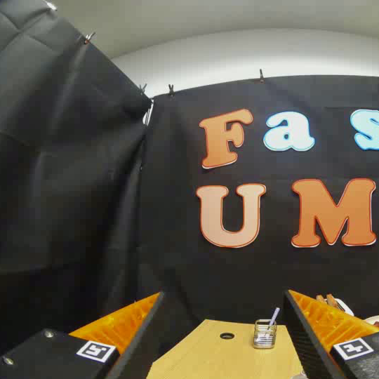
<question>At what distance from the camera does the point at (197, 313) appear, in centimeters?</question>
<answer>87.4</answer>
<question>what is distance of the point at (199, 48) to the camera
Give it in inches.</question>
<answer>69.8</answer>
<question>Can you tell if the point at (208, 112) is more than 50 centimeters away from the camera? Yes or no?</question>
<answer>Yes</answer>
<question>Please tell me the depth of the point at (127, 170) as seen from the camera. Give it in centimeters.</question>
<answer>107.4</answer>
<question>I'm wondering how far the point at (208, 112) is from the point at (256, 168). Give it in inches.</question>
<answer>18.5</answer>
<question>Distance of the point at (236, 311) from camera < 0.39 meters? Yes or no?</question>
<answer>No</answer>
